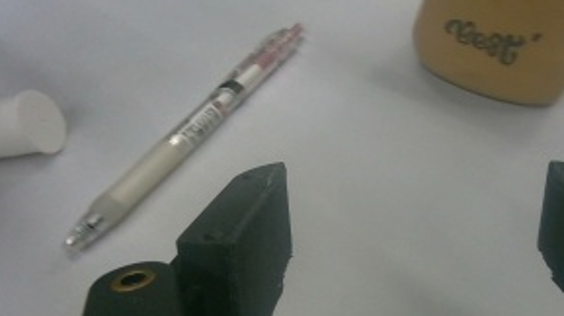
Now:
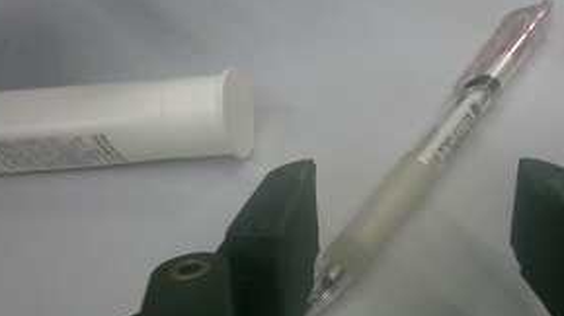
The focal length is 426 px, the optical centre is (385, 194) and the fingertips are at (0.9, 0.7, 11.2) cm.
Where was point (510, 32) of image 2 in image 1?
[262, 48]
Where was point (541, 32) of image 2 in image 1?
[291, 47]
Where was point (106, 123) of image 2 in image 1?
out of view
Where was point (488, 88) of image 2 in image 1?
[231, 90]
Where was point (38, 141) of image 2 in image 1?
out of view
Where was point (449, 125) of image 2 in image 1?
[196, 117]
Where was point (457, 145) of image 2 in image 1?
[204, 130]
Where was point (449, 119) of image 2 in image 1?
[198, 113]
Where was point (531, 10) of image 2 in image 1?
[283, 33]
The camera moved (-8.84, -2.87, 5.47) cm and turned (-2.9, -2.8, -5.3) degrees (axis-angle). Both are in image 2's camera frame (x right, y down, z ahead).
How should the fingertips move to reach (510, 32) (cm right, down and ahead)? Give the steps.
In image 1: (262, 48)
Lens distortion: small
Corrected for the turn = (262, 48) rotated by (2.9, 2.8, 5.3) degrees = (297, 15)
Parallax in x = 297 - 510 = -213 px
Pixels from centre = 297 - 385 = -88 px
Depth = (focal length * move right - pixels from centre * move ahead) / parallax = (426 * (-8.84) - (-88) * 5.47) / (-213) = (-3765.84 - (-481.36)) / (-213) = -3284.48 / (-213) = 15.4 cm
Right of the camera = (x - centre x) * depth / focal length = (510 - 385) * 15.4 / 426 = 4.5 cm
Down from the camera = (y - centre y) * depth / focal length = (32 - 194) * 15.4 / 426 = -5.9 cm
Offset = (right, down, depth) - fingertips = (4.5, -5.9, 15.4) - (0.9, 0.7, 11.2) = (3.6, -6.6, 4.2) cm
Between the fingers? no
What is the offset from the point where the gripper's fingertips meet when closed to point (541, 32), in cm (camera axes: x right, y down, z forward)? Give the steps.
In image 1: (291, 47)
Lens distortion: small
Corrected for the turn = (291, 47) rotated by (2.9, 2.8, 5.3) degrees = (326, 17)
Parallax in x = 326 - 541 = -215 px
Pixels from centre = 326 - 385 = -59 px
Depth = (focal length * move right - pixels from centre * move ahead) / parallax = (426 * (-8.84) - (-59) * 5.47) / (-215) = (-3765.84 - (-322.73)) / (-215) = -3443.11 / (-215) = 16.0 cm
Right of the camera = (x - centre x) * depth / focal length = (541 - 385) * 16.0 / 426 = 5.9 cm
Down from the camera = (y - centre y) * depth / focal length = (32 - 194) * 16.0 / 426 = -6.1 cm
Offset = (right, down, depth) - fingertips = (5.9, -6.1, 16.0) - (0.9, 0.7, 11.2) = (5.0, -6.8, 4.8) cm
Between the fingers? no
